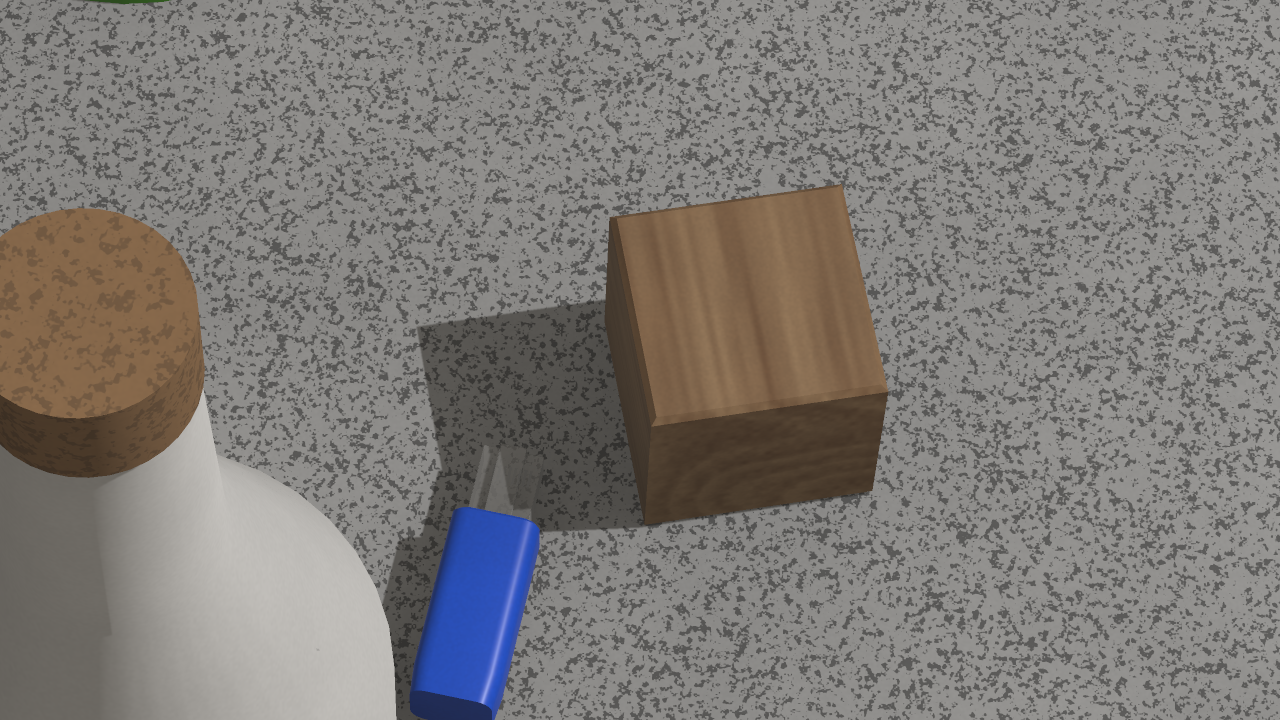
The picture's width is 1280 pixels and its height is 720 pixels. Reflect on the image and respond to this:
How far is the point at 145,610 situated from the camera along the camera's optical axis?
2.215ft

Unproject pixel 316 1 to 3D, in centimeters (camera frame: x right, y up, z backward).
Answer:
(-6.5, 7.2, -100.2)

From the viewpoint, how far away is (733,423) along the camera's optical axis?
91.8 cm

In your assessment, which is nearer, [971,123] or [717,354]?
[717,354]

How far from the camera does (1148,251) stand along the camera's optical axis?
0.982 m

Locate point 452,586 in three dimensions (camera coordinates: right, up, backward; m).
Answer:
(-0.035, -0.042, -0.929)

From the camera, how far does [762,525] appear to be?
0.952 m

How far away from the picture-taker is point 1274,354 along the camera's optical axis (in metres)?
0.972

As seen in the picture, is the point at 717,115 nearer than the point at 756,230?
No

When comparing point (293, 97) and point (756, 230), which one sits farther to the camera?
point (293, 97)

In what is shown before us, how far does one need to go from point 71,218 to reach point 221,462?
7.9 cm

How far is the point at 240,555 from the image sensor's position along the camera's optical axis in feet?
2.262

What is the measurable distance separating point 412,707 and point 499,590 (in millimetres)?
27

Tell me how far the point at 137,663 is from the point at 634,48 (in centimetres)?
34.0

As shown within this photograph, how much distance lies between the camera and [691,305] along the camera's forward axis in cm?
92.3

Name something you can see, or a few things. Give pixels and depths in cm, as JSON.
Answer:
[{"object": "block", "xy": [744, 353], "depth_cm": 91.9}]

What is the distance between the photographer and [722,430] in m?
0.919

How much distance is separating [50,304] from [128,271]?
1.1 centimetres
